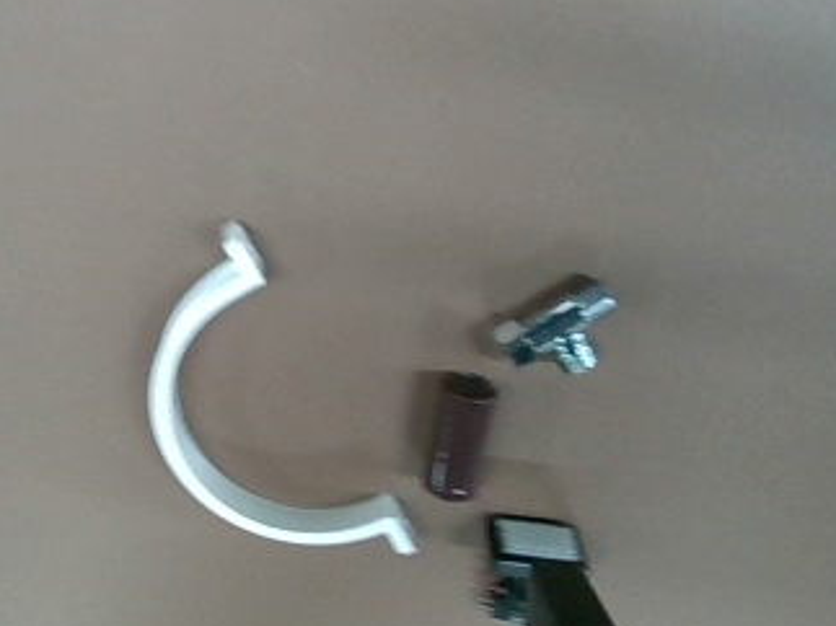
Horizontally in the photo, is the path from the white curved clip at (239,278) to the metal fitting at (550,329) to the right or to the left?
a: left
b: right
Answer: b: right
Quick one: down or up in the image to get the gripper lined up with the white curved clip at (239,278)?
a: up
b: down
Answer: a: up
